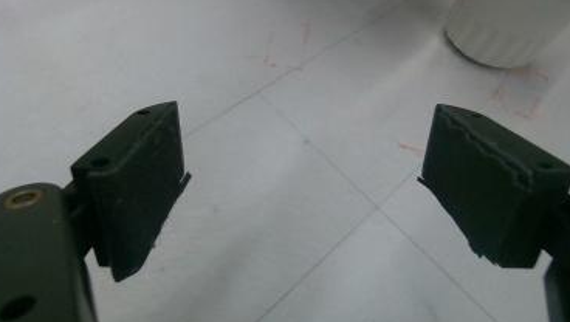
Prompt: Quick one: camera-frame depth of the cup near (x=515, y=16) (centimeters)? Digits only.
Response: 18.4

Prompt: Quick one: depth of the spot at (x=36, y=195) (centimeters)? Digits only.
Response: 7.0

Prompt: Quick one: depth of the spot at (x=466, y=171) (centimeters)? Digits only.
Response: 8.5

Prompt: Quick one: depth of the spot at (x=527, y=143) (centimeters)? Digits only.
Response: 7.8

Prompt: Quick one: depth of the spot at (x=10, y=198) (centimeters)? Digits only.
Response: 6.9

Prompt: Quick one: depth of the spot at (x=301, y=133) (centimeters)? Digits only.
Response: 18.5

